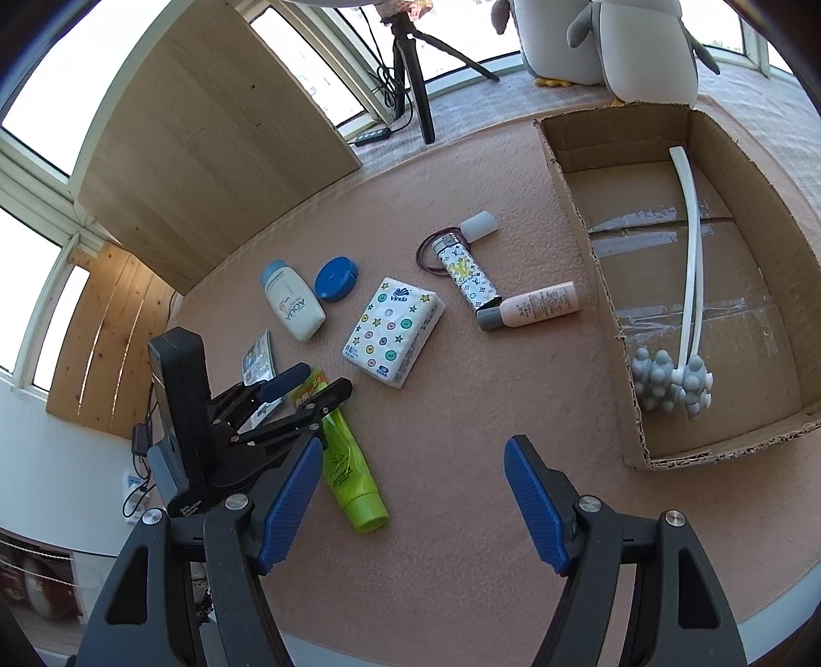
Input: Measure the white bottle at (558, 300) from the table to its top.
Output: around 0.8 inches
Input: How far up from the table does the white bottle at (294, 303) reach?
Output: around 1.2 inches
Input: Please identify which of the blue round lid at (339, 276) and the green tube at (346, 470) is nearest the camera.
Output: the green tube
